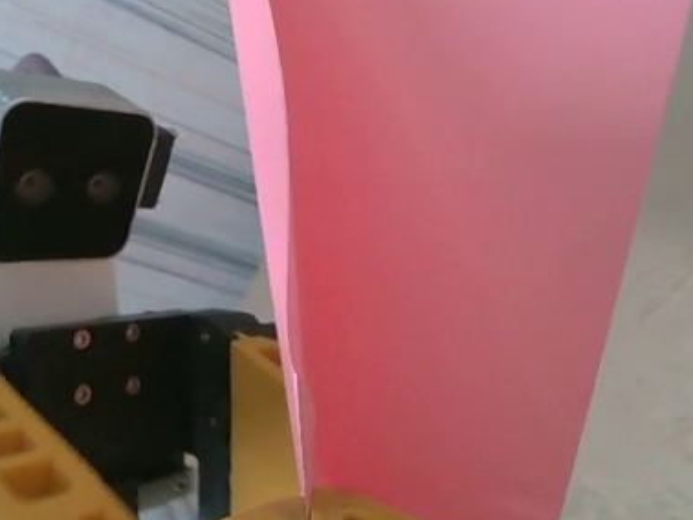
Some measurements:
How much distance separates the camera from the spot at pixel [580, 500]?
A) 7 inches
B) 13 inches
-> B
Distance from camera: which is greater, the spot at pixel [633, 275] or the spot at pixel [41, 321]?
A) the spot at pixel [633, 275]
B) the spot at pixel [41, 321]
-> A
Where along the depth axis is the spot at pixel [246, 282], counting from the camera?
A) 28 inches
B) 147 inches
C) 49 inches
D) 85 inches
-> A
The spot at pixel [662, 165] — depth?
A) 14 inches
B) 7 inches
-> A
